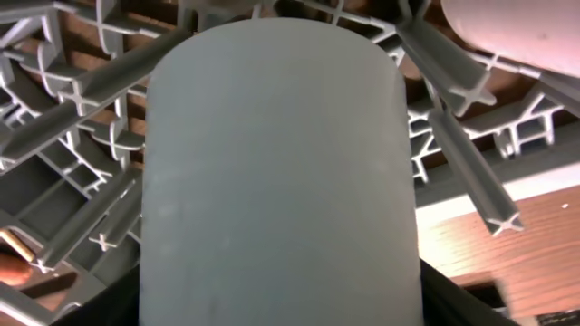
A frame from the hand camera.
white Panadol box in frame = no
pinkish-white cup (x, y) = (521, 28)
